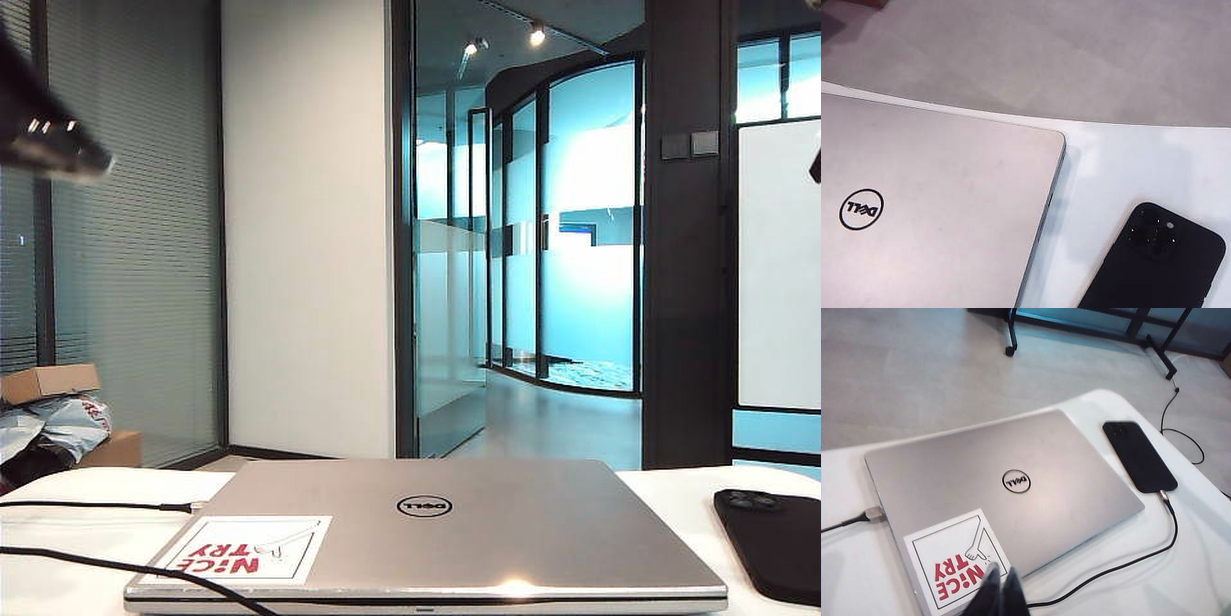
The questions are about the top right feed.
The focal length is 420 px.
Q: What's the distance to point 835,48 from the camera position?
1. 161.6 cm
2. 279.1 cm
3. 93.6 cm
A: 1
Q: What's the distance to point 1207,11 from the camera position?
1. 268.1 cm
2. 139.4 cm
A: 2
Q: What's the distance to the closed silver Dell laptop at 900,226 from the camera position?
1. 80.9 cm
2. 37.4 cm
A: 2
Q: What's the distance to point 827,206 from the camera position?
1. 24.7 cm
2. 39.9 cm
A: 2
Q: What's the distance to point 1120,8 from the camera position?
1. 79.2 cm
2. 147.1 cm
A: 2
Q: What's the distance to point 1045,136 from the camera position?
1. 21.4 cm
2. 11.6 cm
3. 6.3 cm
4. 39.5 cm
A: 4
